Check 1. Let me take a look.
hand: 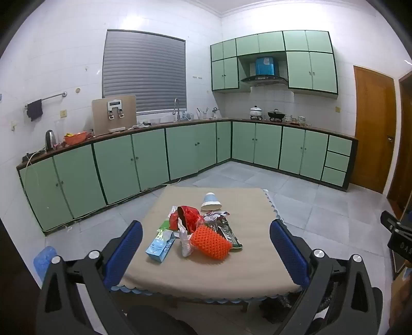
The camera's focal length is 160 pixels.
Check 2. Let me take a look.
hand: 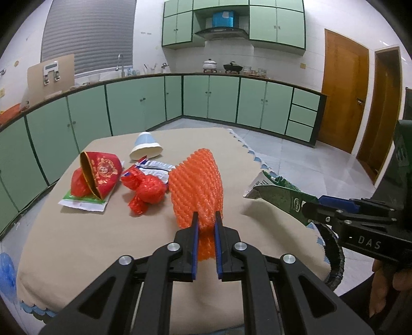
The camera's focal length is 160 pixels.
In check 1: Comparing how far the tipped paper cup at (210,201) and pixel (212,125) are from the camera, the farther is pixel (212,125).
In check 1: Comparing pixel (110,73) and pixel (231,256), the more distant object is pixel (110,73).
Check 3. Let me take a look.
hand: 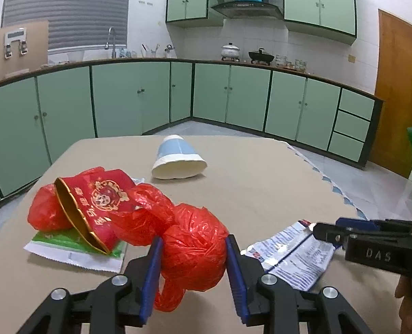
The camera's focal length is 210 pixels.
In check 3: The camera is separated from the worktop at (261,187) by 0.33 m.
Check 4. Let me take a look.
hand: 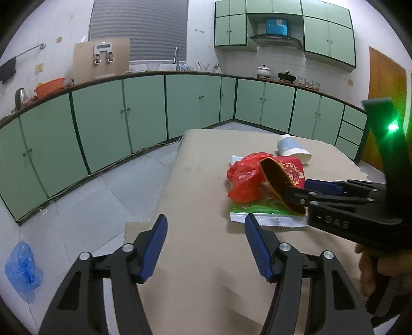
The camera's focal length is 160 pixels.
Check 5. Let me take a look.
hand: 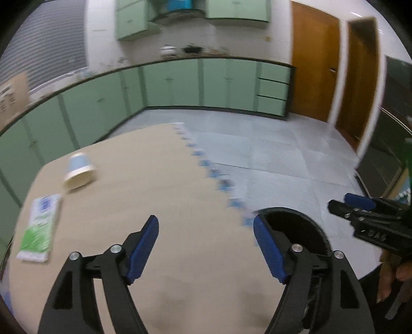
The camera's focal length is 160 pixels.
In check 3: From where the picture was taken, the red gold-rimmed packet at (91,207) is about 0.19 m away.
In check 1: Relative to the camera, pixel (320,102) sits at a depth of 1.87 m.
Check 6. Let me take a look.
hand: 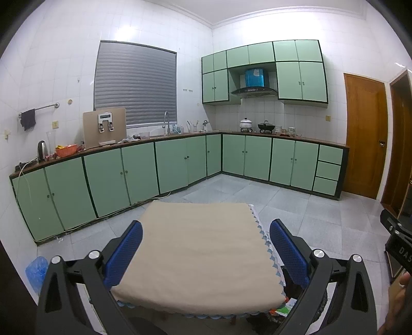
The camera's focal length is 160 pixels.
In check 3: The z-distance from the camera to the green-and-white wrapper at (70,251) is 0.16 m.
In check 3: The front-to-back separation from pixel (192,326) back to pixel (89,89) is 1.16 m.
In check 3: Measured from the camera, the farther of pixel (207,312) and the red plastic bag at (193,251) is pixel (207,312).
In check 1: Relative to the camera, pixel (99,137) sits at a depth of 1.27 m.
